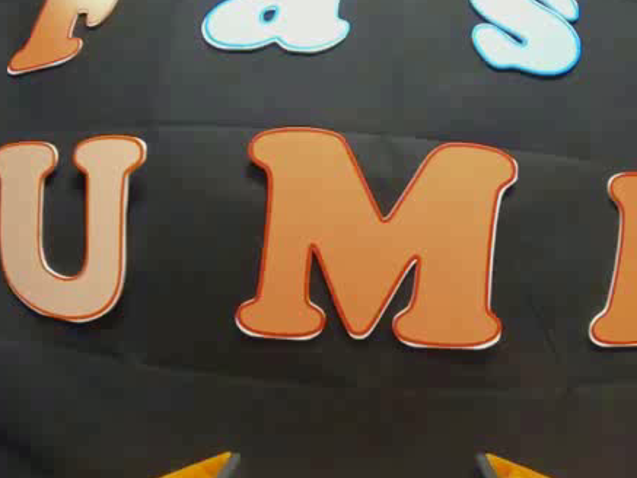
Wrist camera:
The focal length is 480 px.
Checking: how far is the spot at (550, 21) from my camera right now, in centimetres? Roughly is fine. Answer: 64 centimetres.
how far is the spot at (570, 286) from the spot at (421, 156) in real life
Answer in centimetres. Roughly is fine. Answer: 31 centimetres.
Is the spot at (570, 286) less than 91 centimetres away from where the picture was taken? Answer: Yes.
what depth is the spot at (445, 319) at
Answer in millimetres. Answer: 620 millimetres.
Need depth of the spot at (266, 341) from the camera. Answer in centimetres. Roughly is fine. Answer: 64 centimetres.
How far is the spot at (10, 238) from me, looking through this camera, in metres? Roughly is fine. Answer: 0.68 metres.
